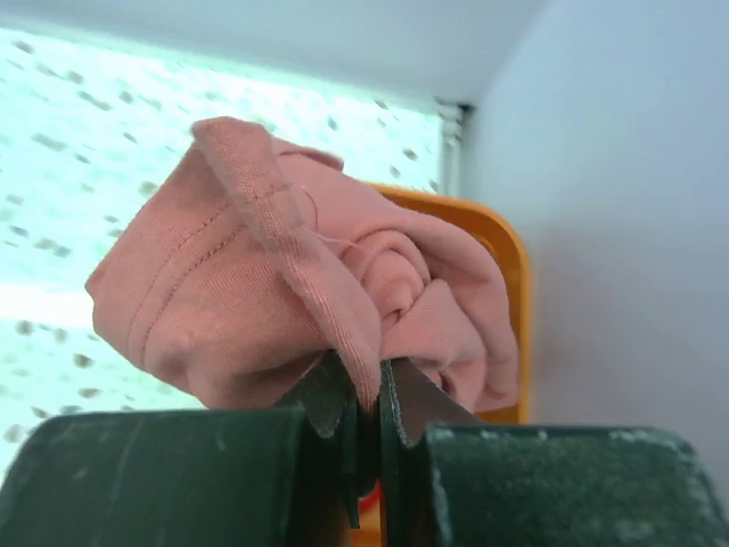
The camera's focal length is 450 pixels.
Prompt: Could you check if the point at x=399, y=328 is closer to the camera than 2 inches?
Response: no

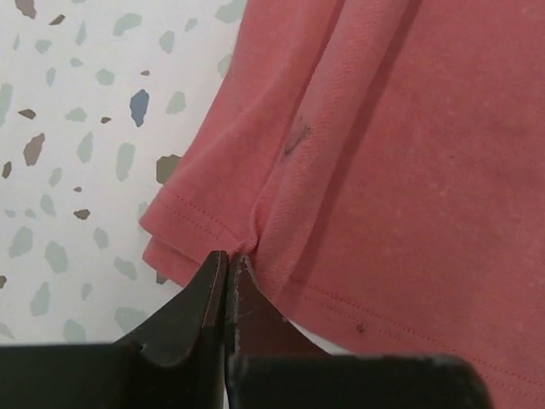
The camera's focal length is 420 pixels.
Prompt: Could you check if the point at x=460, y=376 is closer to the camera than 0.7 inches?
Response: no

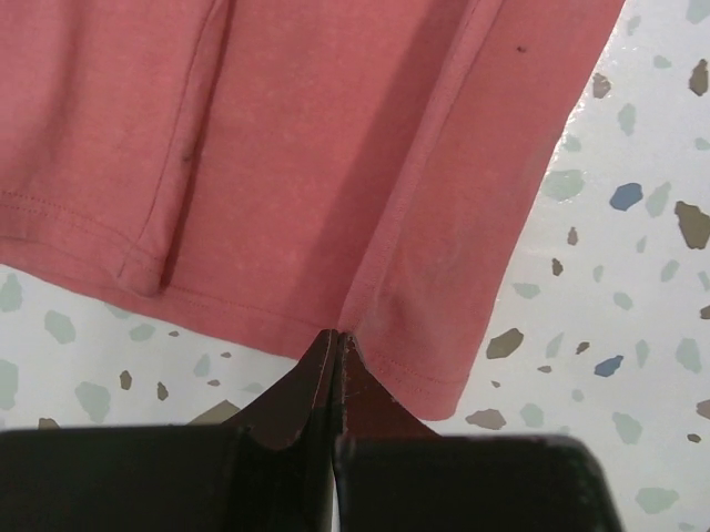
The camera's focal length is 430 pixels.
Prompt: Could you check if the point at x=50, y=488 is closer to the camera than 0.7 inches?
Response: no

